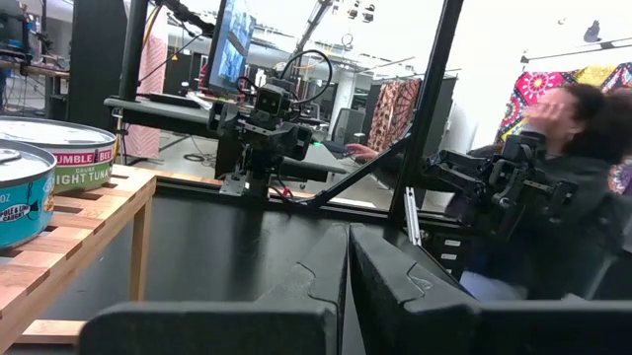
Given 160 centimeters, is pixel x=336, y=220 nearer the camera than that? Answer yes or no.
yes
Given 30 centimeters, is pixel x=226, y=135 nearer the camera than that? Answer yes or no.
no
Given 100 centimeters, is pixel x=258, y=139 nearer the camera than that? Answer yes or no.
yes
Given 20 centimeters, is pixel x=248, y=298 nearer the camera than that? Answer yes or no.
no
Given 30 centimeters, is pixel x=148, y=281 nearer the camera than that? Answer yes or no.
no
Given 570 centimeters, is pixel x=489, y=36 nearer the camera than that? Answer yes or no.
yes
